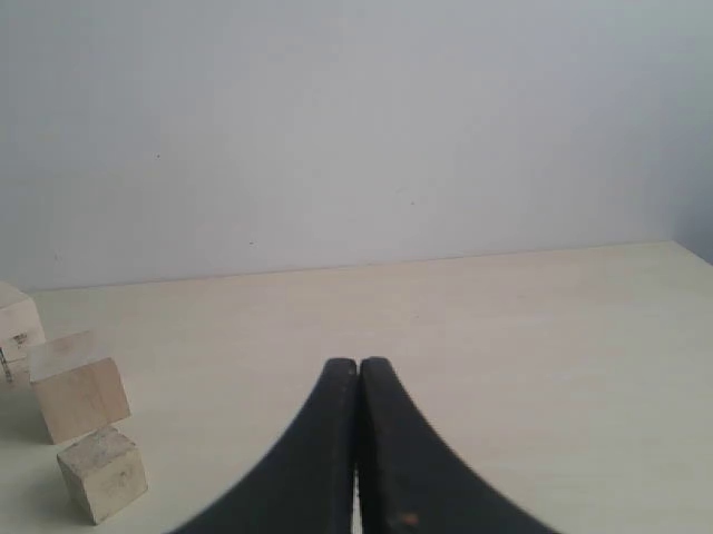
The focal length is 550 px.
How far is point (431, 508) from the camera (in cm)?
6.6
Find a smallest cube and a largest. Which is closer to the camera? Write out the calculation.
Smallest cube: pixel (101, 476), depth ≈ 35.8 cm
Largest: pixel (17, 327), depth ≈ 54.4 cm
Comparison: 35.8 < 54.4
Answer: smallest cube
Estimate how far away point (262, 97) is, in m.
0.600
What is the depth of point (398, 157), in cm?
63.5
